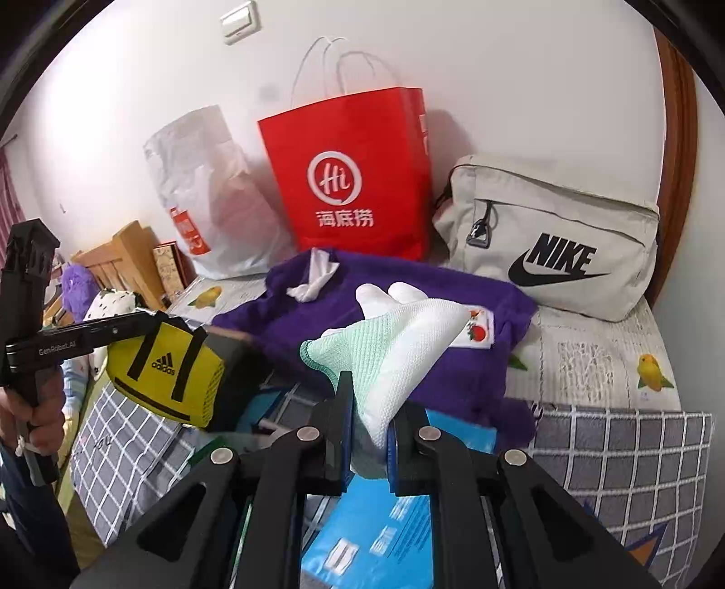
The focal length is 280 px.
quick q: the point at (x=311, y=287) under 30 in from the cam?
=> yep
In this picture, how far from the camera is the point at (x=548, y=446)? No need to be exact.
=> 8 in
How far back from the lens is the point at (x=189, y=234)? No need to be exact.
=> 16 in
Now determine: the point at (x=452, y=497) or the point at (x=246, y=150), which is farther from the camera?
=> the point at (x=246, y=150)
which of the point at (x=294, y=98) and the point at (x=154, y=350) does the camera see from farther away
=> the point at (x=294, y=98)
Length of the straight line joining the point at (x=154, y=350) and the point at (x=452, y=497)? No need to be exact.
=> 9 in
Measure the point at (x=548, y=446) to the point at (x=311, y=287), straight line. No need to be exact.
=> 14 in
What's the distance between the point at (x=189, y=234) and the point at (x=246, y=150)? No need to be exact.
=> 9 in
